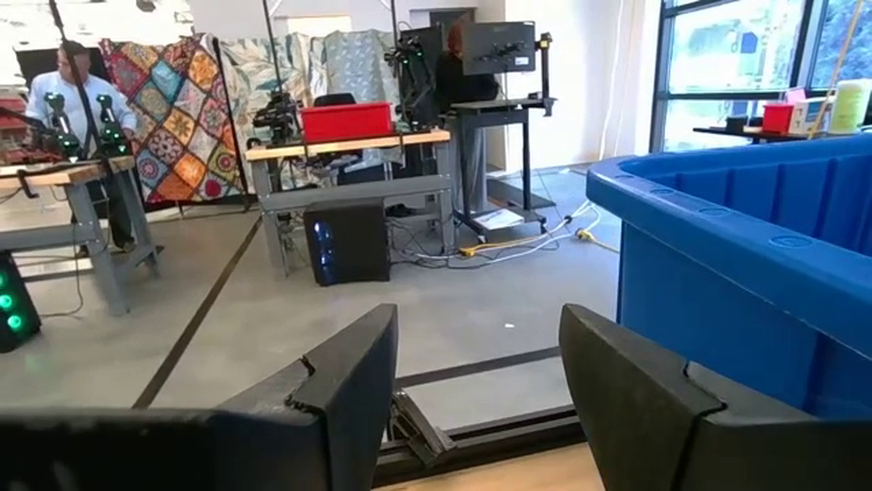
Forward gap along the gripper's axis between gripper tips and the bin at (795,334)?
2.8 centimetres.
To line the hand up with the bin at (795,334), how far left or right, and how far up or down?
10.6 centimetres right, then 1.9 centimetres down.
